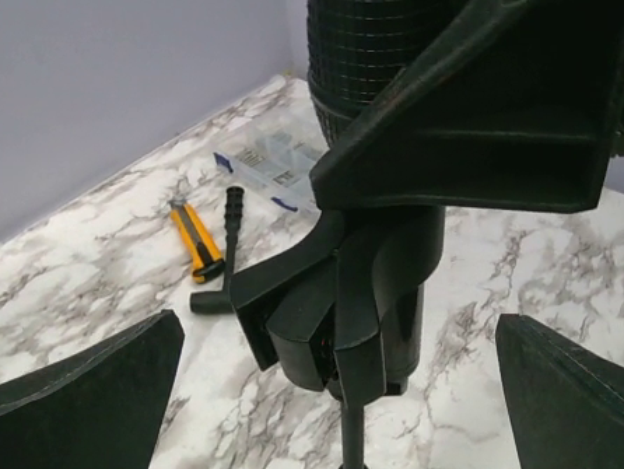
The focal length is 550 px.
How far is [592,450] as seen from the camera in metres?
0.086

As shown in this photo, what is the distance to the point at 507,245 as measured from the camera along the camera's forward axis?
63.9 cm

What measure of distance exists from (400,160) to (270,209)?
0.556 meters

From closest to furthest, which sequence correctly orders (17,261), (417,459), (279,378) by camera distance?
1. (417,459)
2. (279,378)
3. (17,261)

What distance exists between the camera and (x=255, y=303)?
0.173m

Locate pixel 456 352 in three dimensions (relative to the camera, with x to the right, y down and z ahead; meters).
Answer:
(0.144, 0.117, 0.530)

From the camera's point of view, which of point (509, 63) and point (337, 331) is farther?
point (337, 331)

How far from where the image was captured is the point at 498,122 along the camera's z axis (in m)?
0.141

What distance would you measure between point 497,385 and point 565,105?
41.6 cm

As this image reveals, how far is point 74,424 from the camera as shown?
0.318 feet

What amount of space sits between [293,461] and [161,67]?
560 mm

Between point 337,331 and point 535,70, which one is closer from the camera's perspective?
point 535,70

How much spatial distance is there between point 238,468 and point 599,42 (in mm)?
428

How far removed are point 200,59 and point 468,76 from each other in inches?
29.69

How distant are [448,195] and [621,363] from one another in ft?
1.524

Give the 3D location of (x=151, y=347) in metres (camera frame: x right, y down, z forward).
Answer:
(-0.038, 0.027, 0.133)

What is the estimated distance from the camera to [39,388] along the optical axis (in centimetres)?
9.6

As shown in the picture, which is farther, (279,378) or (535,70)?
(279,378)

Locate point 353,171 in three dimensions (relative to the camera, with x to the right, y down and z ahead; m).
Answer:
(0.012, -0.018, 0.157)

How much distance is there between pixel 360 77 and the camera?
153 mm

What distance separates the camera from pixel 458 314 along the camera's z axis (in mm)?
565

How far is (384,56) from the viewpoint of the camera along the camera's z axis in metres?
0.147

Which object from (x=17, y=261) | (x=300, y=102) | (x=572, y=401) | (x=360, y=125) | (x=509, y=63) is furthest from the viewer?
(x=300, y=102)
